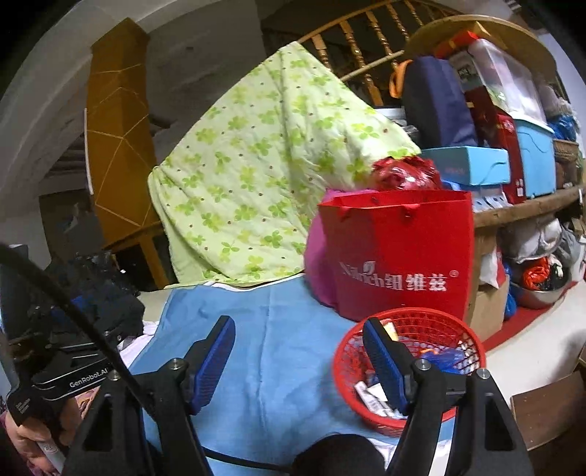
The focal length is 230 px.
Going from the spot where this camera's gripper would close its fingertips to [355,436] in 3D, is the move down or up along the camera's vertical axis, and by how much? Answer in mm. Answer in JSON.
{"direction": "down", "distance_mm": 257}

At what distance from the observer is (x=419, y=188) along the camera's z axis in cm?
49.2

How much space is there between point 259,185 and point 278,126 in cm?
36.2

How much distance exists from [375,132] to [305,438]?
35.50 inches

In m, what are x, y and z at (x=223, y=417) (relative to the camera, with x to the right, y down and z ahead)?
(-0.153, 0.334, 0.364)

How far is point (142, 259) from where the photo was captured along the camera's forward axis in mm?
1124

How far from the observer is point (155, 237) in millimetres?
1171

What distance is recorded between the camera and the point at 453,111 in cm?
48.1

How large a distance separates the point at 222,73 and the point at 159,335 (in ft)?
12.266

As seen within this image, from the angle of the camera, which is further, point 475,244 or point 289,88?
point 289,88

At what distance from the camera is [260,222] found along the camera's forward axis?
122.6cm

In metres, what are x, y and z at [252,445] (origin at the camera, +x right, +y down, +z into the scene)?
(-0.080, 0.337, 0.292)

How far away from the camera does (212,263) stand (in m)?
1.153

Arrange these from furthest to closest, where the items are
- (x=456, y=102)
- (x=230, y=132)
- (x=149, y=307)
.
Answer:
(x=230, y=132) → (x=149, y=307) → (x=456, y=102)

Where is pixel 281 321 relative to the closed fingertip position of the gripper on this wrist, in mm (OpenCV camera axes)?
(-51, 164, 556)

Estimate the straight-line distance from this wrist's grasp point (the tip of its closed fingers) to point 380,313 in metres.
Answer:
0.309

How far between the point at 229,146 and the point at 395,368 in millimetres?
1347

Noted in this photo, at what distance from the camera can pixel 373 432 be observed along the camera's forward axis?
27.1 centimetres

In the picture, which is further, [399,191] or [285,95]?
[285,95]

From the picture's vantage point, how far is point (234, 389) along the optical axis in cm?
44.2

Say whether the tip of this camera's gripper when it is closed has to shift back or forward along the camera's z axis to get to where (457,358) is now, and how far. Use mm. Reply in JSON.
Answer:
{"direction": "forward", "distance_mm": 86}

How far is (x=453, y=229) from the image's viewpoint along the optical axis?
303 mm

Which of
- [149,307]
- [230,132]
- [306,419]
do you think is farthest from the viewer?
[230,132]

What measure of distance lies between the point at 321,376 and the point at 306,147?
88.1 cm

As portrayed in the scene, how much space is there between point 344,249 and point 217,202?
95.9cm

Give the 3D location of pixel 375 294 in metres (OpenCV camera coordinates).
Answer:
(0.173, 0.080, 0.468)

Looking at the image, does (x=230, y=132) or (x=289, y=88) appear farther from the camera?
(x=230, y=132)
